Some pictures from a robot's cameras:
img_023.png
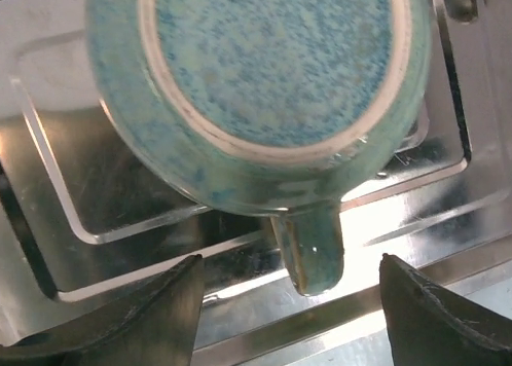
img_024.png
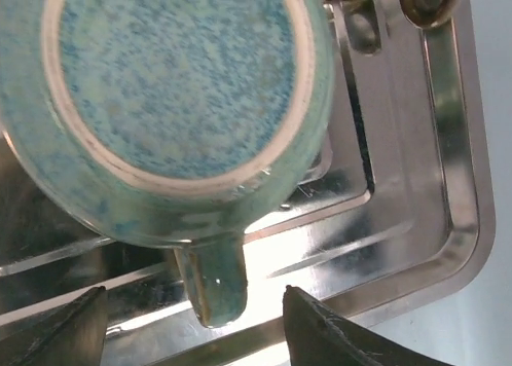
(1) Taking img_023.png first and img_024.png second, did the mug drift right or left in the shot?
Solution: left
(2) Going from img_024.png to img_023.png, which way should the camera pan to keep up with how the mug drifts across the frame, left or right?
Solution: right
